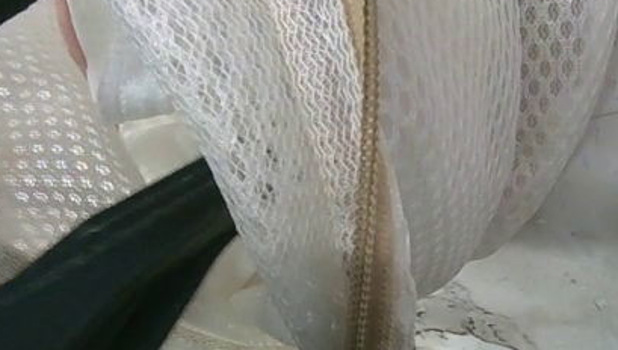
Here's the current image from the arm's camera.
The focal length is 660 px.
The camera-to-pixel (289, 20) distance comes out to 3.0 inches.
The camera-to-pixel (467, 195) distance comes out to 5.0 inches.
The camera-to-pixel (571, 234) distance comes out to 7.0 inches.
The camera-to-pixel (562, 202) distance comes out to 7.0 inches.
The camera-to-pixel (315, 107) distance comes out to 3.1 inches.
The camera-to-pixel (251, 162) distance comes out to 3.0 inches.
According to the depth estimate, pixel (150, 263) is 4.0 inches from the camera.
